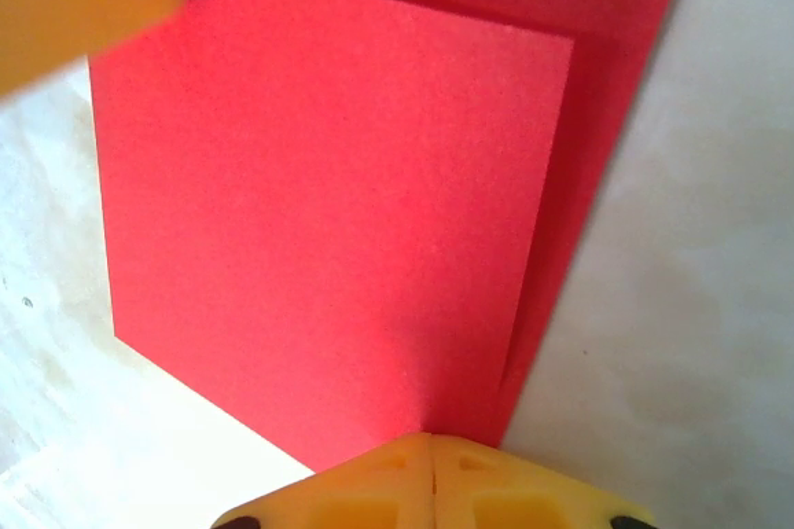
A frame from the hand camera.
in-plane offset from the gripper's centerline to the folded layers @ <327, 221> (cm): left by 1.7, up by 4.1
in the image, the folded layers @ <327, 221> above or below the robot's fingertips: above
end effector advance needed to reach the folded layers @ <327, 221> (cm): 0.8
